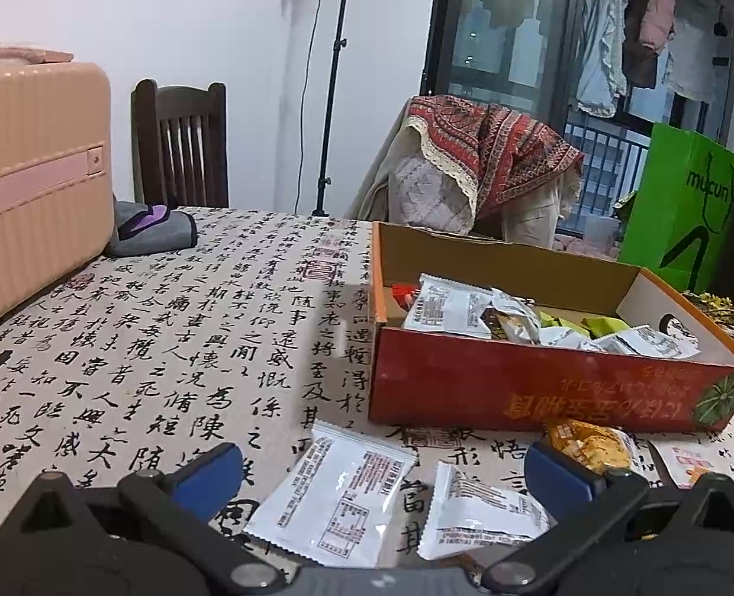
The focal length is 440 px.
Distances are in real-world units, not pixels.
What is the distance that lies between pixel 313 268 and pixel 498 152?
79.8 centimetres

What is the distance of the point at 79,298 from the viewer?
15.12 inches

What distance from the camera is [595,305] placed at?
0.484 m

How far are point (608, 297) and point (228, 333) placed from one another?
427mm

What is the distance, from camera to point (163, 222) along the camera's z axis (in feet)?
1.871

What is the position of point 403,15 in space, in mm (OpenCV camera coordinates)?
(143, -1212, 1610)

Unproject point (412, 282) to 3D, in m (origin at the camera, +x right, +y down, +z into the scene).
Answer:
(0.048, -0.017, 0.474)

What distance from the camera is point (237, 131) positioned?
1320 millimetres

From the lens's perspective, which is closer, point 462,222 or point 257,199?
point 462,222

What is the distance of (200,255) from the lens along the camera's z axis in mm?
510

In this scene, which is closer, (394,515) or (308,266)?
(394,515)

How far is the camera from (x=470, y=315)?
31.6 centimetres

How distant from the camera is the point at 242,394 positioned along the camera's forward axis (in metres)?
0.287

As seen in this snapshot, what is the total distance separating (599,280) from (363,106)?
1.487 metres

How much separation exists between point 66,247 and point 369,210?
0.950 meters

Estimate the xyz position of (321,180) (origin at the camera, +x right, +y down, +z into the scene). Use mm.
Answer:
(-185, -479, 1760)

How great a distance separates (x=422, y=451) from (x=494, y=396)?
5.7 cm

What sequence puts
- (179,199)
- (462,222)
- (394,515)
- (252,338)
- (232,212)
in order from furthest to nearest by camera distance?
(462,222) > (179,199) > (232,212) > (252,338) > (394,515)

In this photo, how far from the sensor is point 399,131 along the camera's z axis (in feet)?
4.021

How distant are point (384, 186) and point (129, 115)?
2.358 feet

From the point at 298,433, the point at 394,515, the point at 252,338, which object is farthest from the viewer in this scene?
the point at 252,338

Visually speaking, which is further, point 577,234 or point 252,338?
point 577,234

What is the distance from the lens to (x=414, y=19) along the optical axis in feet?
5.369
